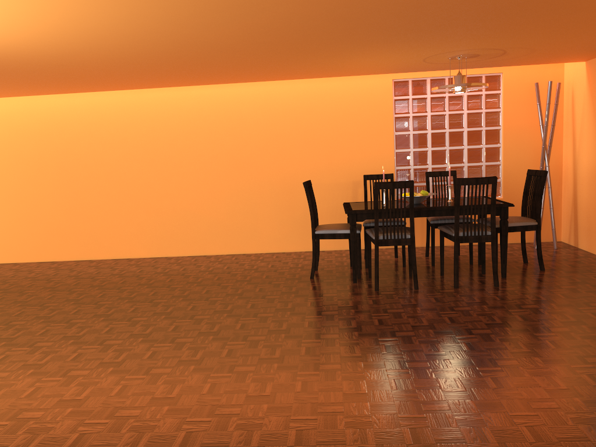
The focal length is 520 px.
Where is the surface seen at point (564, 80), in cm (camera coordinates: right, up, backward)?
(262, 141, -507)

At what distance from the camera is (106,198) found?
5513mm

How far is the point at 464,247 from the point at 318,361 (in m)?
3.14

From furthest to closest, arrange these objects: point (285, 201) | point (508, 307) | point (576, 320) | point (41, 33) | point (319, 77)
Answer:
point (285, 201) > point (319, 77) > point (508, 307) > point (576, 320) > point (41, 33)

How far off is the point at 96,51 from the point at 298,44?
49.2 inches

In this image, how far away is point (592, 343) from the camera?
2616mm

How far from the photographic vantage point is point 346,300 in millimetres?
3592

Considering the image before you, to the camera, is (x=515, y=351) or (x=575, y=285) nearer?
(x=515, y=351)

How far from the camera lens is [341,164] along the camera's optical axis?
531 centimetres

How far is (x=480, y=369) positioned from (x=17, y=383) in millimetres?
2210

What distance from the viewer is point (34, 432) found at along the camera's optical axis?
203cm

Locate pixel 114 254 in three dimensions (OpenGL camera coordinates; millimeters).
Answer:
(-1983, -331, -5591)

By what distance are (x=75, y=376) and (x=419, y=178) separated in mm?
3818

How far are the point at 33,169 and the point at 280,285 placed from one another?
322cm

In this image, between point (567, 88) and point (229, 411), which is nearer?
point (229, 411)

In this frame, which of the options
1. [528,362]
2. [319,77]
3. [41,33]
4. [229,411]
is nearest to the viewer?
[229,411]

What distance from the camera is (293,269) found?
15.2 feet

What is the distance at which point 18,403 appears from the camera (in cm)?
229

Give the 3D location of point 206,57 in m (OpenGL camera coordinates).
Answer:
(-0.63, 1.14, -3.55)

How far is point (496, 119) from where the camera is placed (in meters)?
5.18

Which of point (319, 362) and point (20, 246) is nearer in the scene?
point (319, 362)

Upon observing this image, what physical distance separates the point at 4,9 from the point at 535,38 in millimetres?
3141

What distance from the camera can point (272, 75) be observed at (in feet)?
14.8
